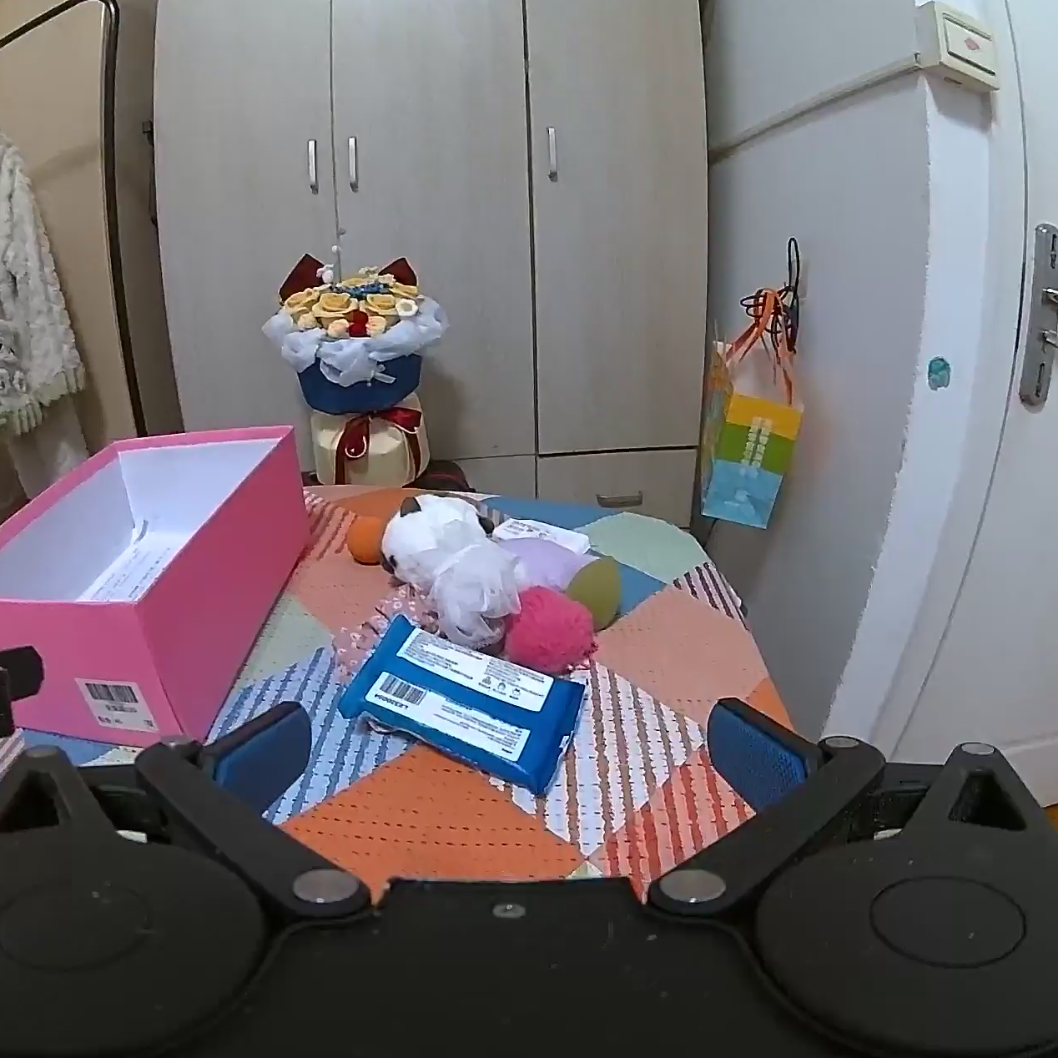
Question: So how long's the blue wipes pack?
a. 12.4 centimeters b. 27.2 centimeters
Answer: a

Question: Which is the more distant of the wardrobe at (501,133) and the blue wipes pack?
a. the wardrobe b. the blue wipes pack
Answer: a

Question: Find the depth of the pink pompom.
a. 21.0 centimeters b. 38.0 centimeters c. 11.7 centimeters
Answer: b

